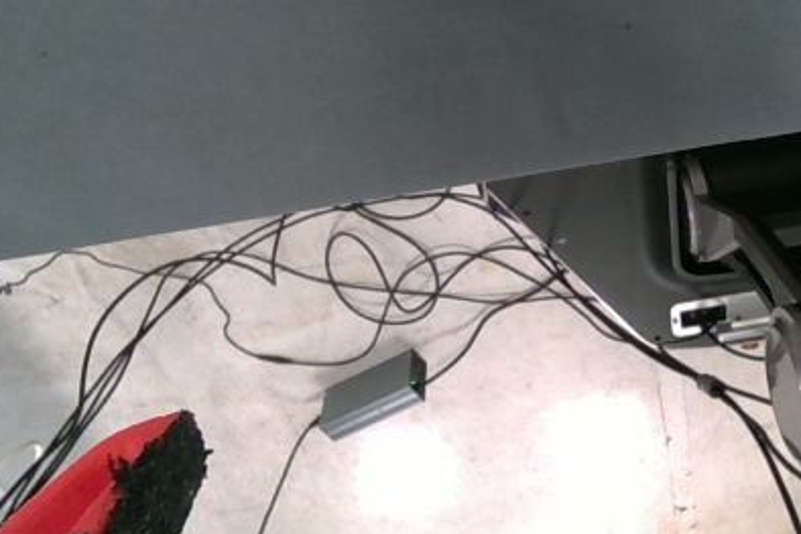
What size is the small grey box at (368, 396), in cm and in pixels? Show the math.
Real size ≈ 19.4 cm
Edge pixels: (322, 418), (425, 370)
Size in the image = √((425 − 322)² + (418 − 370)²) = 114 px
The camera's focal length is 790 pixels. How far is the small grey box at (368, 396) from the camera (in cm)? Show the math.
Distance from the camera = focal length × real size / size in the image = 790 × 19.4 / 114 = 134.4 cm
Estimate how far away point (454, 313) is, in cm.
127.5
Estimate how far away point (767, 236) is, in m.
0.693
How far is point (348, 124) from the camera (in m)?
0.223
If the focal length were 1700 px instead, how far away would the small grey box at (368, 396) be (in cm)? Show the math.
Distance from the camera = focal length × real size / size in the image = 1700 × 19.4 / 114 = 289.3 cm
